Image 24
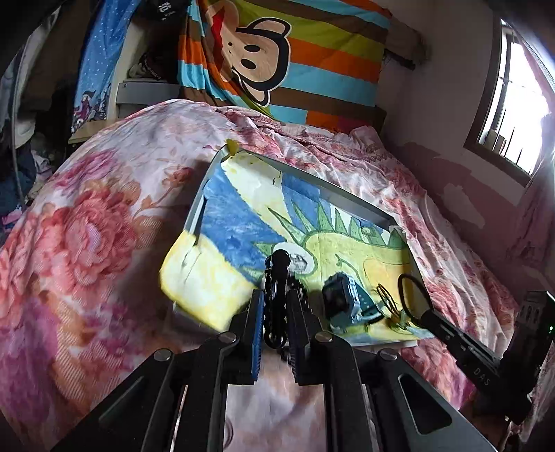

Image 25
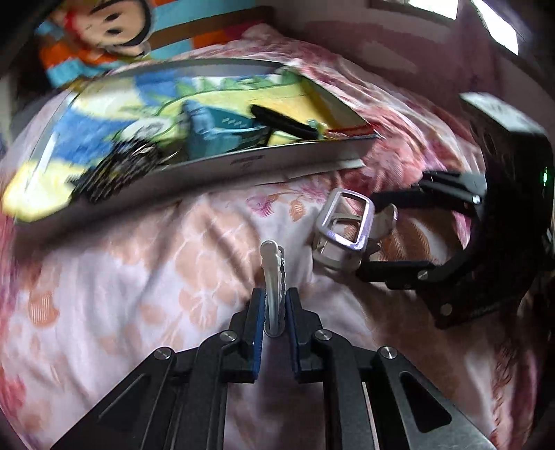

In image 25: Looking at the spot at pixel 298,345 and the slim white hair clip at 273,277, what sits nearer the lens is the spot at pixel 298,345.
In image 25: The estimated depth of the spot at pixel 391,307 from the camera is 122 mm.
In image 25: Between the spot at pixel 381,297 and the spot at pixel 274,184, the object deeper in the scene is the spot at pixel 274,184.
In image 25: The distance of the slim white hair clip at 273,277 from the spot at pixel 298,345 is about 49 mm.
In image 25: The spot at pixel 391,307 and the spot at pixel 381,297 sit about 11 mm from each other.
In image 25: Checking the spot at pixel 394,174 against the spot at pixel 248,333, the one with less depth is the spot at pixel 248,333.
